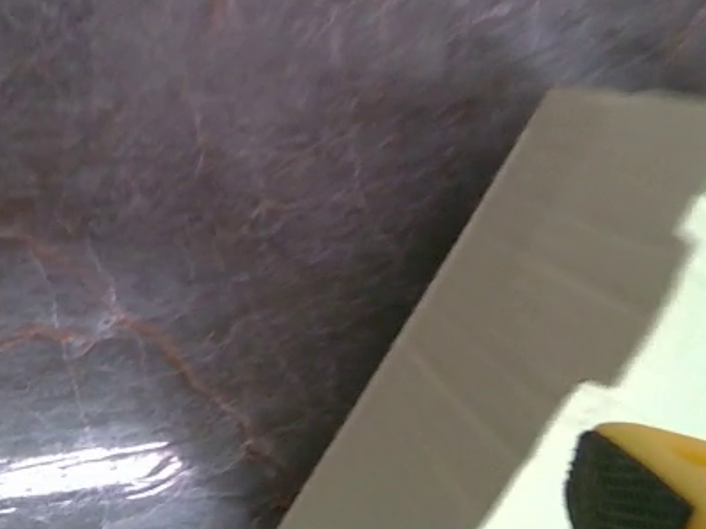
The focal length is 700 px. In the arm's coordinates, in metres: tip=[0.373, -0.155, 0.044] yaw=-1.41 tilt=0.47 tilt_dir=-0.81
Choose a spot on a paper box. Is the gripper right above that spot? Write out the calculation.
Paper box: at (635, 274)
Going straight down, the gripper lands at: (194, 367)
Error right in the picture ~ 0.039 m
Error up in the picture ~ 0.026 m
Picture right, in the arm's axes = (cos(yaw), sin(yaw)) = (cos(-1.41), sin(-1.41)) = (0.160, -0.987)
Picture up, in the arm's axes = (-sin(yaw), cos(yaw)) = (0.987, 0.160)
Move = error right * picture right + error up * picture up = 0.039 * (0.160, -0.987) + 0.026 * (0.987, 0.160) = (0.032, -0.034) m
Target = tip + move = (0.373, -0.155) + (0.032, -0.034) = (0.405, -0.189) m
Length of the move = sqrt(0.032**2 + (-0.034)**2) = 0.047 m
Lined up (within 0.02 m)? 0.047 >= 0.02, so no
